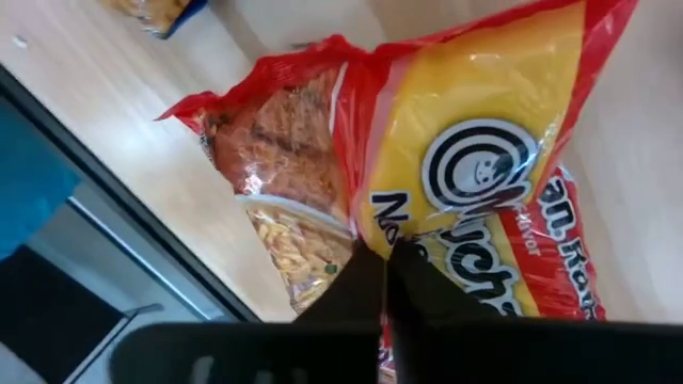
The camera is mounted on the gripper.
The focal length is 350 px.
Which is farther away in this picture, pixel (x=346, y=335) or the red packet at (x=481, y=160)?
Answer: the red packet at (x=481, y=160)
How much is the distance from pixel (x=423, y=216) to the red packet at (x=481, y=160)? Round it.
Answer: 2 centimetres
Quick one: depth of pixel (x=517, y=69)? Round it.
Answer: 7 centimetres
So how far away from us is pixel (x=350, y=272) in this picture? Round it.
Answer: 8 centimetres
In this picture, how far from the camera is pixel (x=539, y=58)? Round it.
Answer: 7 centimetres
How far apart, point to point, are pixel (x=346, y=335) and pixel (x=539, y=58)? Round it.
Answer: 7 centimetres
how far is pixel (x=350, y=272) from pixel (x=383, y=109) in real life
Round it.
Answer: 4 centimetres
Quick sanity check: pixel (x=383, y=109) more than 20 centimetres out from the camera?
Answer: nope
